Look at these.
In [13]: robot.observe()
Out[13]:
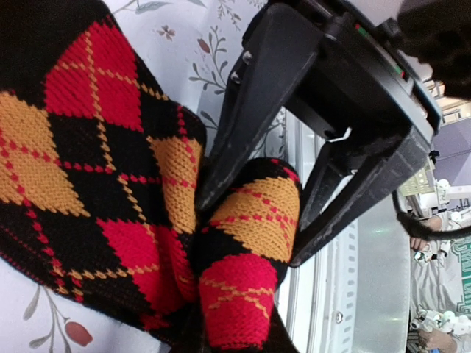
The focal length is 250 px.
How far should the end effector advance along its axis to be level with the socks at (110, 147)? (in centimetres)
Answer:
1.0 cm
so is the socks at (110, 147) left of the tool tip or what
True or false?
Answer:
true
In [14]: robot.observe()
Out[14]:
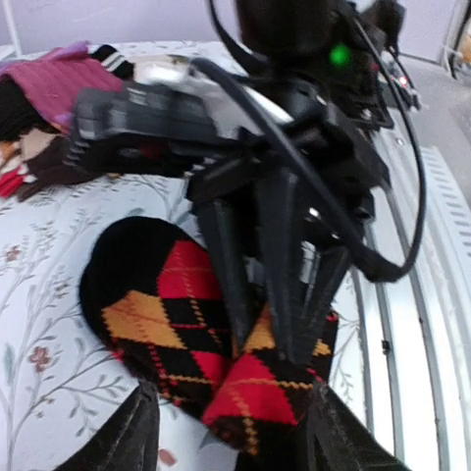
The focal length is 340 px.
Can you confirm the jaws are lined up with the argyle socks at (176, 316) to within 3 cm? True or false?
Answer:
false
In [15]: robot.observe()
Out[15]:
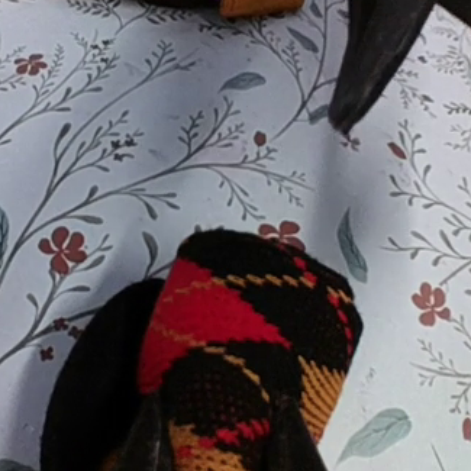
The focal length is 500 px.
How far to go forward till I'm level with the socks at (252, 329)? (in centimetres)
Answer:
0.9 cm
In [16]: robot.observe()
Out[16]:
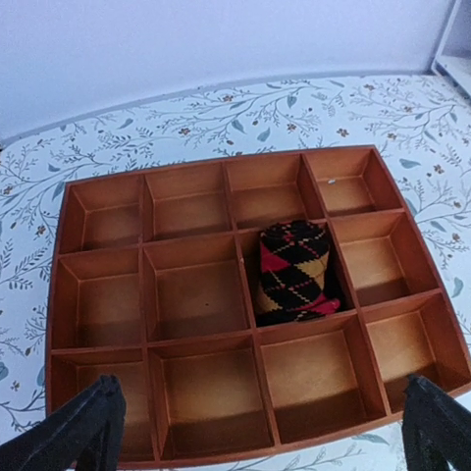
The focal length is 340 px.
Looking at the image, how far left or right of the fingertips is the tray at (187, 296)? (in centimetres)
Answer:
6.9 cm to the left
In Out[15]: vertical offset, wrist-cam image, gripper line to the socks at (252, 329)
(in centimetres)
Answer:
1.8 cm up
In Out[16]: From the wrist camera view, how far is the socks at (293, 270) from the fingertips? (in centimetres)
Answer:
16.0 cm
